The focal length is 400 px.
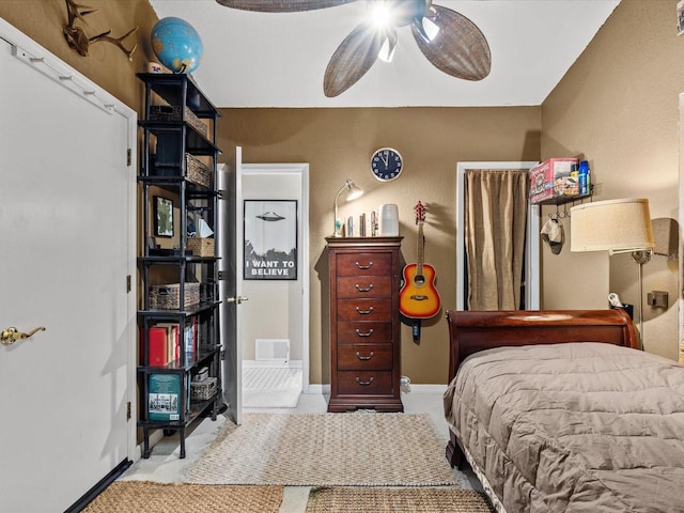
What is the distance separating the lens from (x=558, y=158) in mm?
3043

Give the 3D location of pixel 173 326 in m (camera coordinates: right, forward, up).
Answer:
(-1.07, 2.55, -0.44)

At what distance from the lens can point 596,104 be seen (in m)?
2.84

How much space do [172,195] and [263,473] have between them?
1.98 m

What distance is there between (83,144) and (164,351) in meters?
1.26

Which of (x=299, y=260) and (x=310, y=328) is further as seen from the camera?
(x=299, y=260)

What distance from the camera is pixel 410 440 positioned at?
8.68 feet

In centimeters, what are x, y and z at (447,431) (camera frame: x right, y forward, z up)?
(74, 281, -123)

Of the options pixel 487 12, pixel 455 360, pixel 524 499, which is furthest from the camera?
pixel 487 12

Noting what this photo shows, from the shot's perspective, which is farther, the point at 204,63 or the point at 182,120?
the point at 204,63

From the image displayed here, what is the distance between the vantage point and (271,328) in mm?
4789

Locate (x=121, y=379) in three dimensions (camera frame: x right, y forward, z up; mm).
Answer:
(-1276, 2316, -714)

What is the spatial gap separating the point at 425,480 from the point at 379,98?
9.71 ft

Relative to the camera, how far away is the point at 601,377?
63.7 inches

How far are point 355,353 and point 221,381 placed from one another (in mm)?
1076

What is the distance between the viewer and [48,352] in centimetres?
176

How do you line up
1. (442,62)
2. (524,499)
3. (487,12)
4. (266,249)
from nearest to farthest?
(524,499)
(442,62)
(487,12)
(266,249)

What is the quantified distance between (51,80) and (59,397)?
1419mm

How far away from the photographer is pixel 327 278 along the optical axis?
3662mm

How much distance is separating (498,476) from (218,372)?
216 cm

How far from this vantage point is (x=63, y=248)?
1855mm

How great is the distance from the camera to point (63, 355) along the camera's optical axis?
1858 mm

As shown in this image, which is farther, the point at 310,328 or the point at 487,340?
the point at 310,328
